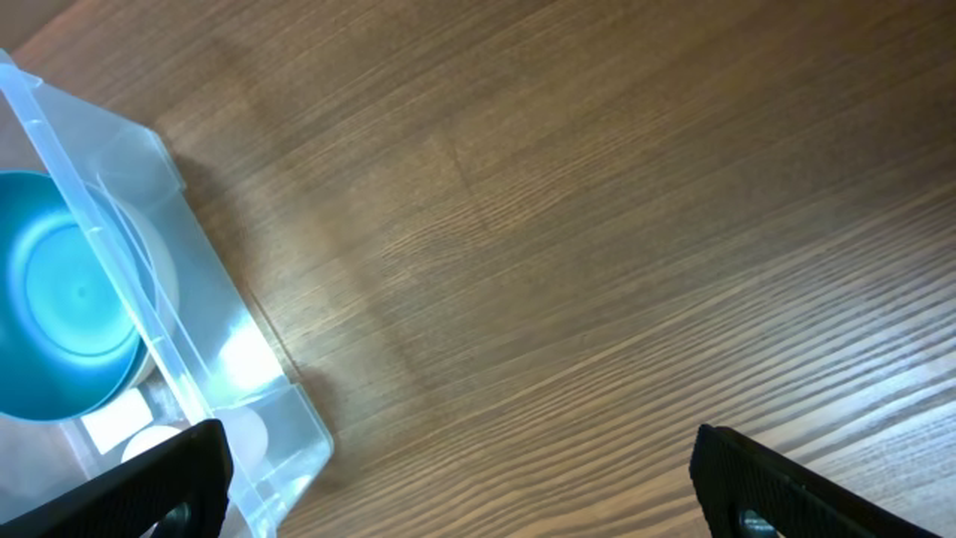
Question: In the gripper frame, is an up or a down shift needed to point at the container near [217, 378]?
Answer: down

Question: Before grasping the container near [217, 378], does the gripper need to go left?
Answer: yes

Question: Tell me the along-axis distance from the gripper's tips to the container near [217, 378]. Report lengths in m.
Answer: 0.204 metres

